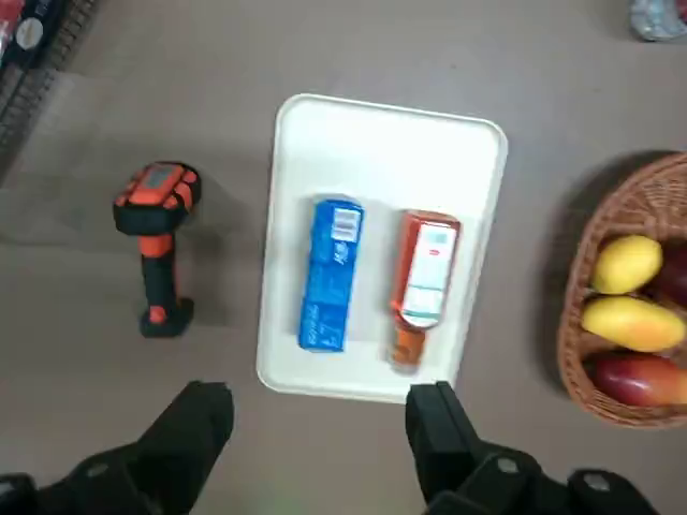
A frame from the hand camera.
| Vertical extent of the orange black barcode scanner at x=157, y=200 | 10.1 cm |
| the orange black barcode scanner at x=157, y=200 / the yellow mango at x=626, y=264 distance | 51.4 cm |
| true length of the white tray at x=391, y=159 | 38.1 cm |
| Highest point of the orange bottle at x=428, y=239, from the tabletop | 6.1 cm |
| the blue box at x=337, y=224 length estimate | 17.8 cm |
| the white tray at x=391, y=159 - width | 27.0 cm |
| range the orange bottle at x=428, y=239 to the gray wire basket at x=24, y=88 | 47.6 cm |
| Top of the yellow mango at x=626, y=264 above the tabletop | 6.0 cm |
